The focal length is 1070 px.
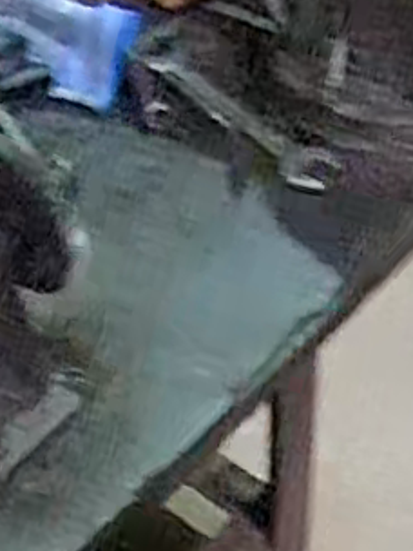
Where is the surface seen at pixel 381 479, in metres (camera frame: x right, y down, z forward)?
(0.180, 0.212, 1.136)

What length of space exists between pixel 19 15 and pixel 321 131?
8.18 inches

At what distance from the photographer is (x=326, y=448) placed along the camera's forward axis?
3.674 feet

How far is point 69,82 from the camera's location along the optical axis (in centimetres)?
67.8

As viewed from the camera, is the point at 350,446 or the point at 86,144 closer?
the point at 86,144

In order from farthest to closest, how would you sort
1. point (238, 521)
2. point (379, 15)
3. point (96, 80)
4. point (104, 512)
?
point (238, 521), point (96, 80), point (379, 15), point (104, 512)

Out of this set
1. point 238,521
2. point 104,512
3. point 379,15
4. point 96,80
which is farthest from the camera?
point 238,521

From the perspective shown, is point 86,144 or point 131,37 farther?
point 131,37

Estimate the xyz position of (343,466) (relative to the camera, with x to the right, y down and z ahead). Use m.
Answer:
(0.140, 0.197, 1.126)

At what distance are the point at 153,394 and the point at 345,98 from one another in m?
0.238

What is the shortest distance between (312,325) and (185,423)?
92mm

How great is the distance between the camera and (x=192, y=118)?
0.674m

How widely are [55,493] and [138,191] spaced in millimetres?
220

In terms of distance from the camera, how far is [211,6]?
730 mm

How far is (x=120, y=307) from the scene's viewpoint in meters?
0.561

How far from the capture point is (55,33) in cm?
68.0

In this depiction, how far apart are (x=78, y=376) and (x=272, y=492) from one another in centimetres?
60.9

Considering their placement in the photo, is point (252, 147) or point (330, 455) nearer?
point (252, 147)

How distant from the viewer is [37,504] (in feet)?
1.536

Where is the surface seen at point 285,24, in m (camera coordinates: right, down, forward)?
(0.048, -0.155, 0.670)

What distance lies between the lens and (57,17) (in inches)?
26.79

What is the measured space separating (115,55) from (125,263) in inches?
6.99

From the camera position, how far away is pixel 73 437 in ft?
1.604
